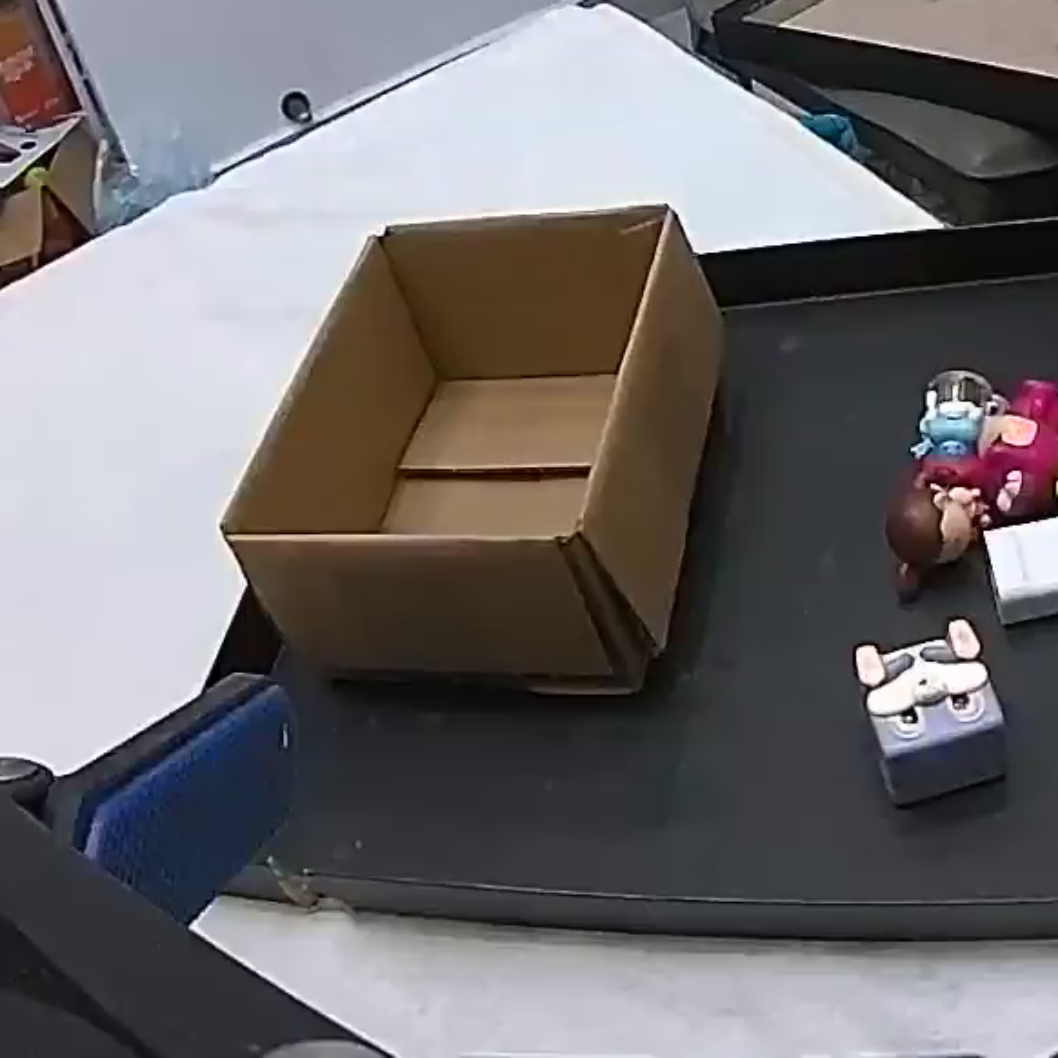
Input: Do you know how wide the cardboard box seen at (x=468, y=493) is?
A. 13.6 inches
B. 26.8 inches
C. 3.5 inches
D. 6.9 inches
Output: D
Input: I need to know which is nearer the camera, the black tray seen at (x=720, y=797) or the cardboard box seen at (x=468, y=493).
A. the black tray
B. the cardboard box
Output: A
